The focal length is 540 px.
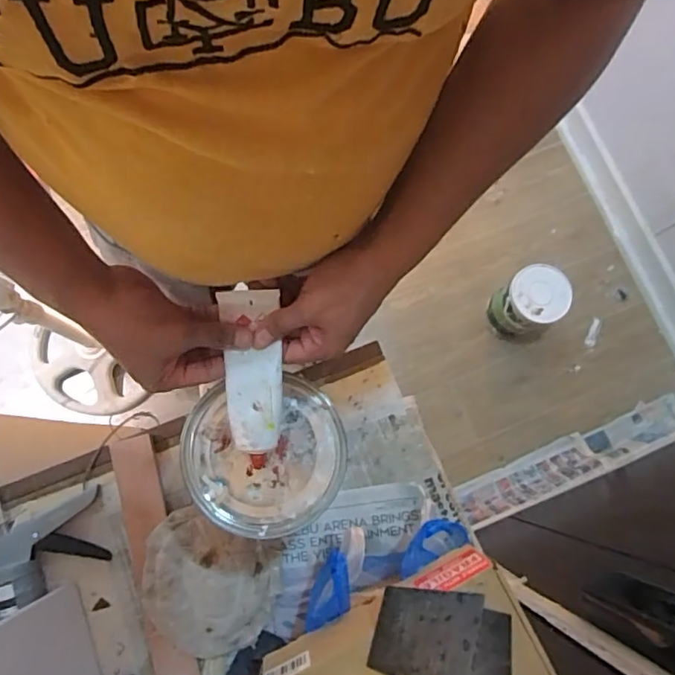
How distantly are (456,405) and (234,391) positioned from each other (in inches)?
56.49

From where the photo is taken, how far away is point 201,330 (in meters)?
0.432

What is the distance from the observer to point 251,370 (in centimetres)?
45.7

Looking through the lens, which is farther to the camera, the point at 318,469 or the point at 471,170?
the point at 318,469

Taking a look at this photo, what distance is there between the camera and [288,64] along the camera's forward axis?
263 millimetres

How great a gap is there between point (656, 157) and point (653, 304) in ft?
1.558

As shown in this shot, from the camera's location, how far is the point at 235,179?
0.301m

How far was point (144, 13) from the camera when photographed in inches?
8.24

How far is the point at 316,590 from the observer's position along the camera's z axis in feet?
2.000

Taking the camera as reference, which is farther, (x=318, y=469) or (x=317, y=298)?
(x=318, y=469)

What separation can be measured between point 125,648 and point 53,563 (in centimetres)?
14.2

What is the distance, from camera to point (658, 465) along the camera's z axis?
5.701 ft

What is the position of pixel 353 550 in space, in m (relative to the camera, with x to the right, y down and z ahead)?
(0.016, 0.237, 0.592)

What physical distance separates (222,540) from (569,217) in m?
1.651

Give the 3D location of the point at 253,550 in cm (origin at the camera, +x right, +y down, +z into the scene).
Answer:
(-11.1, 27.5, 67.9)

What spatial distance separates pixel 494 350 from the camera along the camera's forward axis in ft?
5.978

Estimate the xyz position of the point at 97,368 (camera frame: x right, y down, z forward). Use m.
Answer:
(-0.732, 0.094, 1.576)

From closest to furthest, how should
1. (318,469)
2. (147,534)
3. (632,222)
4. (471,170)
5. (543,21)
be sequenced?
1. (543,21)
2. (471,170)
3. (318,469)
4. (147,534)
5. (632,222)

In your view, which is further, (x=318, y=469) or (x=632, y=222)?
(x=632, y=222)

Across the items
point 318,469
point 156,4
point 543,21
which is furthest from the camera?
point 318,469

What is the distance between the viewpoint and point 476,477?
5.691 ft

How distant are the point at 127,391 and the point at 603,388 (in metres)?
1.535

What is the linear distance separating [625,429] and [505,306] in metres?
0.611
